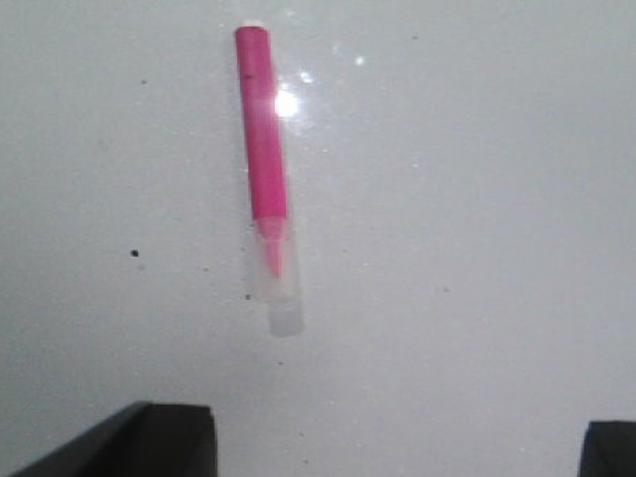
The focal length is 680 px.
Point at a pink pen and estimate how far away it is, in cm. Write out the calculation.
Position in the image: (254, 41)
Opposite edges: (246, 165), (283, 162)
Apparent size = sqrt((283 - 246)**2 + (165 - 162)**2) = 37 px
True size ~ 1.6 cm
Distance from the camera = focal length * true size / apparent size = 680 * 1.6 / 37 = 29.4 cm
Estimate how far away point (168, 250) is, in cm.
30.4
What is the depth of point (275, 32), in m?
0.333
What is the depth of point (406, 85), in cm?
32.9
